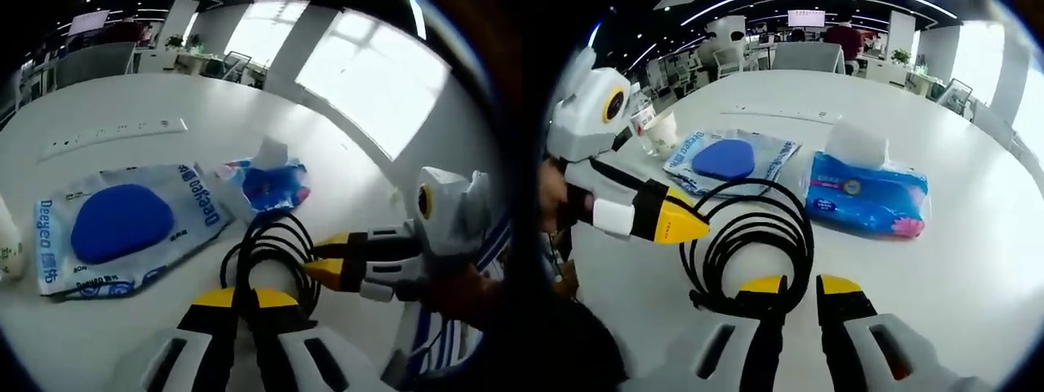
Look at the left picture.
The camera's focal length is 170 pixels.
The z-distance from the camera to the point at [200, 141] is 0.28 m.
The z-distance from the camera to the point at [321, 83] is 1.81 m.
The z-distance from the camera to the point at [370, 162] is 0.82 m.
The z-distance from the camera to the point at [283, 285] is 0.17 m.
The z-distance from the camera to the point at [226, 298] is 0.09 m.
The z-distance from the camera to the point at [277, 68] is 2.11 m.
